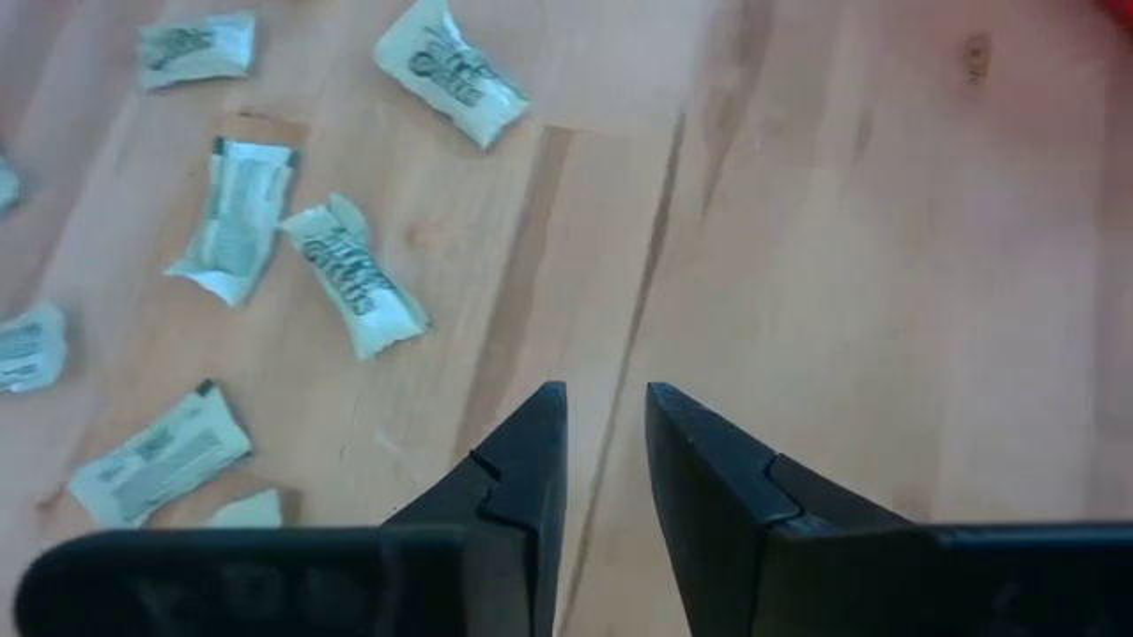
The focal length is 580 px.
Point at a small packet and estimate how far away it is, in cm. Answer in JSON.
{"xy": [328, 232], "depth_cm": 18.5}
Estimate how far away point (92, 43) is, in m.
0.238
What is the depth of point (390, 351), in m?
0.184
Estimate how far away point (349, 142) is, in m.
0.205
